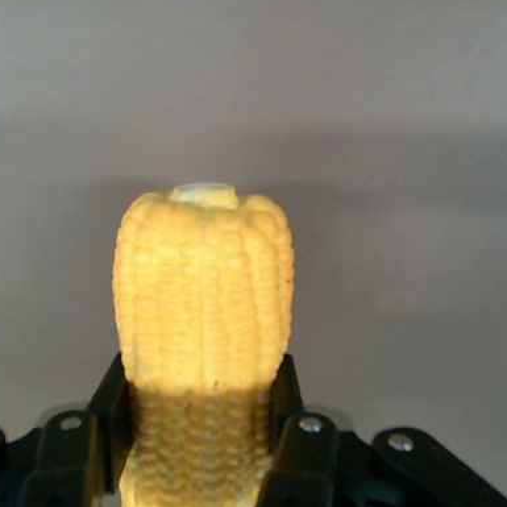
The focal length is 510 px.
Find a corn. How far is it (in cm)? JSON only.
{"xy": [203, 256], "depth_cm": 12.5}
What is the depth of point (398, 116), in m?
0.20
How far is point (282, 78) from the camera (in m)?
0.20
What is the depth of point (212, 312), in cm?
12.8
